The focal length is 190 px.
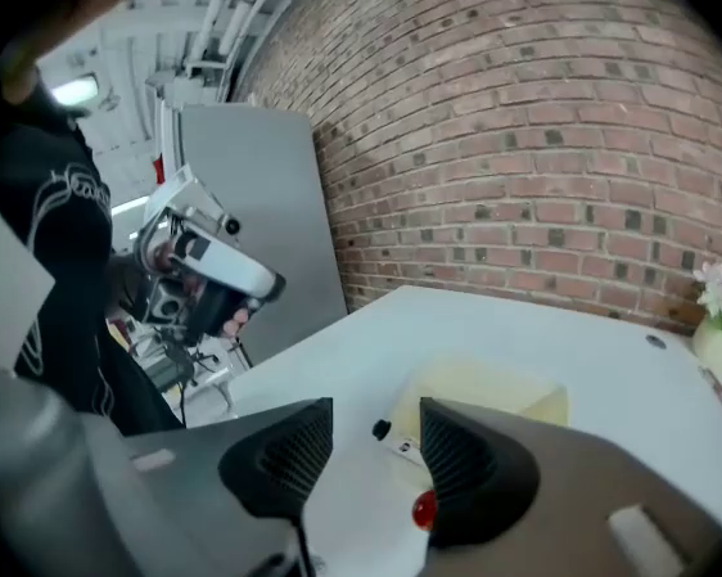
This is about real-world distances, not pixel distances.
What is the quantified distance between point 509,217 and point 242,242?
30.11 inches

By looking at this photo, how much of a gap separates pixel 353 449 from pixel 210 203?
0.31 metres

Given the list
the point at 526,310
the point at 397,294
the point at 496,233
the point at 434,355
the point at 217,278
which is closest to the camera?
the point at 217,278

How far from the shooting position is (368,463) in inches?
6.42

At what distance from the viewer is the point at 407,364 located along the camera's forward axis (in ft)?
1.00

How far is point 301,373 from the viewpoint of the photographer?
32.9cm

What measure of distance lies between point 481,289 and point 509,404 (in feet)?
1.28

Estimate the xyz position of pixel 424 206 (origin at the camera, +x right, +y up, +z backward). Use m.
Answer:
(0.190, 0.253, -0.553)

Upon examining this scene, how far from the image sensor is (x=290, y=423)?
0.209 ft

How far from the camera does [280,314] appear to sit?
27.48 inches

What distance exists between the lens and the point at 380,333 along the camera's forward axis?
1.350 feet

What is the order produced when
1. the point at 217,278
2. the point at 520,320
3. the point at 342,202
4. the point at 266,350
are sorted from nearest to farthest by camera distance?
the point at 217,278
the point at 520,320
the point at 266,350
the point at 342,202

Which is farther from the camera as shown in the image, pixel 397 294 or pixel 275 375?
pixel 397 294

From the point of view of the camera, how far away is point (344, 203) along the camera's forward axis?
0.79 metres

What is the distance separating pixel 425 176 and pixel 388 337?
1.538 ft

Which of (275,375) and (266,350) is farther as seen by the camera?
(266,350)

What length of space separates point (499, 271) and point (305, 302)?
0.68 metres

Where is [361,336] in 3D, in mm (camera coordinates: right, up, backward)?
(1, -104, -416)

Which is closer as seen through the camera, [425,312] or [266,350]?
[425,312]

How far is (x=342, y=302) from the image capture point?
911mm

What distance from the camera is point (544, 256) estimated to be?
14.15 inches

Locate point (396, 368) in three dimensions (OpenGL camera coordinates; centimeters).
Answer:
(5.8, -13.1, -30.0)

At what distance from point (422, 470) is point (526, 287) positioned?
49.7 centimetres
